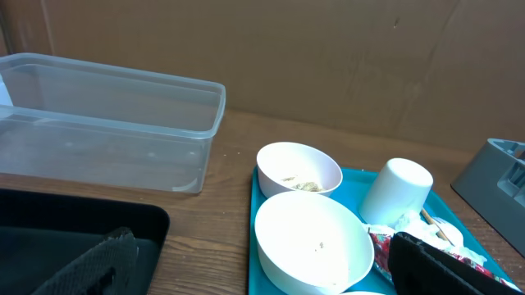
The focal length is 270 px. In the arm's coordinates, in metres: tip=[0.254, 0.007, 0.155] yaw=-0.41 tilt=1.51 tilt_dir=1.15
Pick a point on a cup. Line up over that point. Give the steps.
Cup: at (399, 189)
Where the gripper would land: below the image
Error right in the image: about 0.189 m
Error up in the image: about 0.191 m
Image right, in the arm's axes = (cos(yaw), sin(yaw)) = (cos(-0.41), sin(-0.41)) = (0.917, -0.399)
Image up, in the arm's axes = (-sin(yaw), cos(yaw)) = (0.399, 0.917)
Move = error right * image right + error up * image up = 0.189 * (0.917, -0.399) + 0.191 * (0.399, 0.917) = (0.250, 0.100) m
Target = tip + move = (0.254, 0.007) + (0.250, 0.100) = (0.504, 0.107) m
Length of the move = sqrt(0.250^2 + 0.100^2) = 0.269 m
Lined up before moving (within 0.02 m)? 0.269 >= 0.02, so no
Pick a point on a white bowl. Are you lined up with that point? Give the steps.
White bowl: at (314, 241)
Where the gripper would land: below the image
Error right in the image: about 0.090 m
Error up in the image: about 0.146 m
Image right, in the arm's axes = (cos(yaw), sin(yaw)) = (cos(-0.41), sin(-0.41)) = (0.917, -0.399)
Image up, in the arm's axes = (-sin(yaw), cos(yaw)) = (0.399, 0.917)
Move = error right * image right + error up * image up = 0.090 * (0.917, -0.399) + 0.146 * (0.399, 0.917) = (0.141, 0.098) m
Target = tip + move = (0.254, 0.007) + (0.141, 0.098) = (0.395, 0.105) m
Length of the move = sqrt(0.141^2 + 0.098^2) = 0.172 m
Lined up (within 0.02 m)? 0.172 >= 0.02, so no
